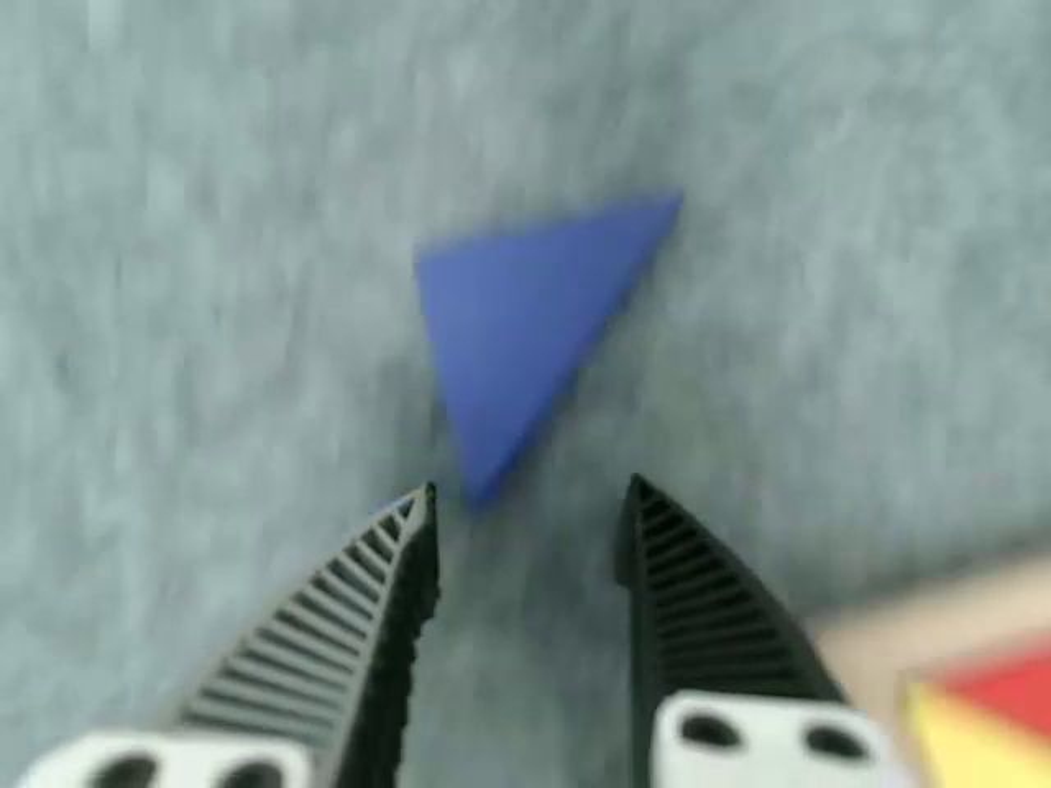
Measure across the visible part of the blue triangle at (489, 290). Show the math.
Actual size ≈ 3.3 cm
Endpoints: (430, 251), (585, 354)
Size in the image = √((585 − 430)² + (354 − 251)²) = 186 px
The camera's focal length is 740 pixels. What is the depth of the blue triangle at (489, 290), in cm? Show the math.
Depth = focal length × actual size / size in the image = 740 × 3.3 / 186 = 13.1 cm
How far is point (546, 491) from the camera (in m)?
0.133
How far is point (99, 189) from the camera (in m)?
0.149
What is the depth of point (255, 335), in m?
0.143
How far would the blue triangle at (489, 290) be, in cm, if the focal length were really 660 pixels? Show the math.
Depth = focal length × actual size / size in the image = 660 × 3.3 / 186 = 11.7 cm
